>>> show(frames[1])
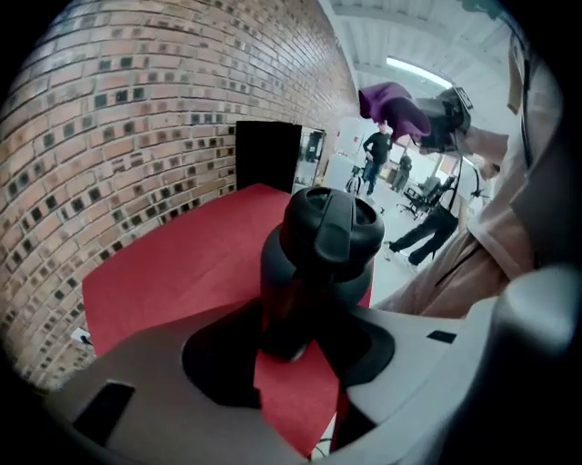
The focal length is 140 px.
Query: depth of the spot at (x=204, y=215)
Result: 41.5 centimeters
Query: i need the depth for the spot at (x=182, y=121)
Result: 40.8 centimeters
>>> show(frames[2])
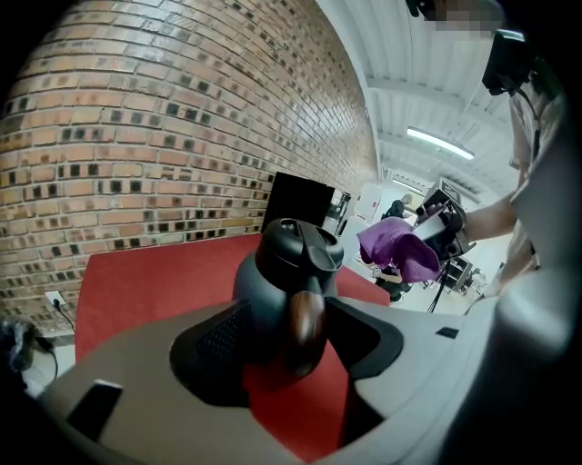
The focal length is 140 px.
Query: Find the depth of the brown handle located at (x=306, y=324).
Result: 8.4 centimeters
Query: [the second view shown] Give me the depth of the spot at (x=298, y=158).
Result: 96.0 centimeters
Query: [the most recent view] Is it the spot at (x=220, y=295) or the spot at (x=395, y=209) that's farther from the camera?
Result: the spot at (x=395, y=209)
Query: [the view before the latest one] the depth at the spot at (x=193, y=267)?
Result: 27.0 centimeters
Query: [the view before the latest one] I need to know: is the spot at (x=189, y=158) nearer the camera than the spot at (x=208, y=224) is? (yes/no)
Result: no
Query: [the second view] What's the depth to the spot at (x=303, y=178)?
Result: 110.7 centimeters
